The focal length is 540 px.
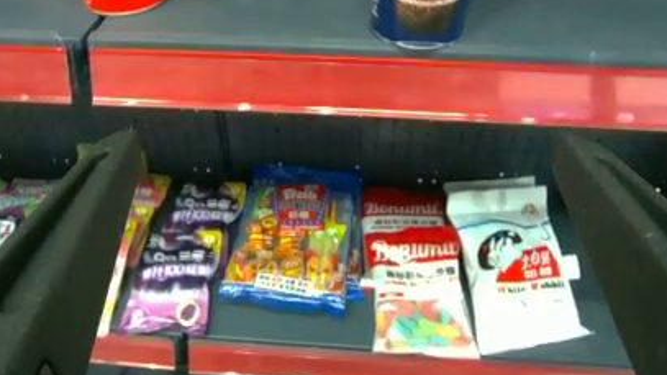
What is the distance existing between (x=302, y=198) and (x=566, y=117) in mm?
450

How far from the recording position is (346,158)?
0.809 m

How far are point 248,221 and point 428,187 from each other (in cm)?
27.8

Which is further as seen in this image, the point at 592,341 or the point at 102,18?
the point at 592,341

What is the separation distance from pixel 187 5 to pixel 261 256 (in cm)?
36.9

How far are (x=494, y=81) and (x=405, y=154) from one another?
17.49 inches

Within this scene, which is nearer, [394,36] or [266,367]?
[394,36]

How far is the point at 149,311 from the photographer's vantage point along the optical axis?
0.662 m

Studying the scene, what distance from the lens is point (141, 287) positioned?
0.686 meters

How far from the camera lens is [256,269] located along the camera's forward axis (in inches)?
27.01

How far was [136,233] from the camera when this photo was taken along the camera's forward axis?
28.83 inches

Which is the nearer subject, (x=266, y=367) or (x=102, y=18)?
(x=102, y=18)

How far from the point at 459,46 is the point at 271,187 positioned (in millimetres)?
459

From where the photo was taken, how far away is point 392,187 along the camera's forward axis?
827 millimetres

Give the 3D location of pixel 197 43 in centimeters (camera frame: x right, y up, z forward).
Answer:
(-9.3, 9.9, 36.4)

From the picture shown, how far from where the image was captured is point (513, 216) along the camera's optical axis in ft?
2.405

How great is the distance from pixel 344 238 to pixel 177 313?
0.767 ft

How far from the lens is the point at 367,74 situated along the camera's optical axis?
0.359 m

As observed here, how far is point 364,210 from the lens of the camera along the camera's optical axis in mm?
782

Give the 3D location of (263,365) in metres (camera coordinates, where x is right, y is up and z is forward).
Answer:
(-0.085, -0.216, 0.655)

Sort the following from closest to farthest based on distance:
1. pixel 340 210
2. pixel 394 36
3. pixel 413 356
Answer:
1. pixel 394 36
2. pixel 413 356
3. pixel 340 210

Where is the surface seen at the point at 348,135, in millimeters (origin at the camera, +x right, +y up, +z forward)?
(22, 76, 785)

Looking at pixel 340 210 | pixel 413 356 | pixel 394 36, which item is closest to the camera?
pixel 394 36
